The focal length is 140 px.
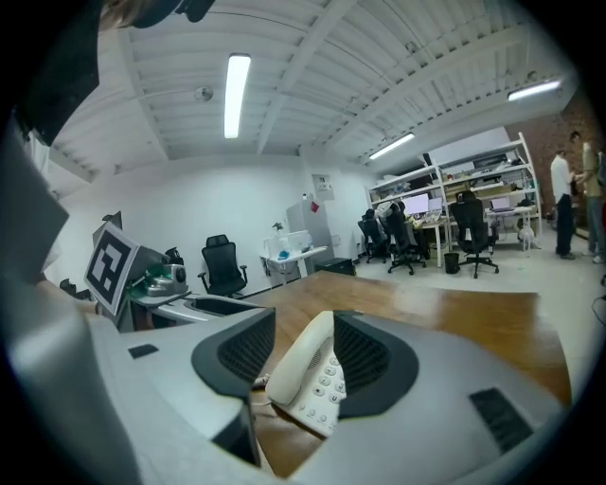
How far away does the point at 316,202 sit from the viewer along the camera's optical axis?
2285mm

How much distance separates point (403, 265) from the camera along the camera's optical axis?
2.288 metres

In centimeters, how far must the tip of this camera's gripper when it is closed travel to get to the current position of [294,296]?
53.7

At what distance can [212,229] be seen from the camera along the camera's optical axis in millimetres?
2048

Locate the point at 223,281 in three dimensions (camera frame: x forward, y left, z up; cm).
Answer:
(183.0, 115.5, -60.6)

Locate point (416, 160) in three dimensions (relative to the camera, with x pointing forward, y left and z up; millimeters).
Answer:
(3177, -3234, 2294)

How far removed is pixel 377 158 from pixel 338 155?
1319 millimetres

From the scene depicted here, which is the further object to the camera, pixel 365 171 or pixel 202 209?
pixel 365 171

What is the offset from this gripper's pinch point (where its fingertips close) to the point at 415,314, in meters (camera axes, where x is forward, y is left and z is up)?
(0.191, -0.304, -0.150)

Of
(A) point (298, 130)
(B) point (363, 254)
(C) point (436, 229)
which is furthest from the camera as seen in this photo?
(B) point (363, 254)

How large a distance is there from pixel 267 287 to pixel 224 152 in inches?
102.24

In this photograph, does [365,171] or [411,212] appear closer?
[411,212]

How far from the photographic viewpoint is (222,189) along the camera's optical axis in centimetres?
212.5

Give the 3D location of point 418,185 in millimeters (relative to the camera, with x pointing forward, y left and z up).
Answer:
(3755, -3753, 1786)

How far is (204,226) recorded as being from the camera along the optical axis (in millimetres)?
1992

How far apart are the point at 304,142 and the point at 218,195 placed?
201.5 centimetres

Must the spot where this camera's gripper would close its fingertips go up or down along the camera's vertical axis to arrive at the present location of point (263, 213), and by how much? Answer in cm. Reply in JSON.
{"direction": "up", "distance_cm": 51.3}

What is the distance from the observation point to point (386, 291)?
1.515 feet

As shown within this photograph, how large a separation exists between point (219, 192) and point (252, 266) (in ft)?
4.499

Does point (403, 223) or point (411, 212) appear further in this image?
point (411, 212)

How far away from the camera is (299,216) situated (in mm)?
2242

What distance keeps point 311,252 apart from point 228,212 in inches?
61.99

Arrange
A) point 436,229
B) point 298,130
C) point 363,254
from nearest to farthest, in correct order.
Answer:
point 436,229
point 298,130
point 363,254

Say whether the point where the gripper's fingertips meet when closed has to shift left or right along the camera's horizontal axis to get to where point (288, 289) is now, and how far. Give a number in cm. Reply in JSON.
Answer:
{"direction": "left", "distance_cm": 7.6}

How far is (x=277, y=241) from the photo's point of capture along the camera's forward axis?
5.632ft

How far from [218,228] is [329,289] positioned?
2.152 meters

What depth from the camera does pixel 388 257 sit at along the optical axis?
2.970 m
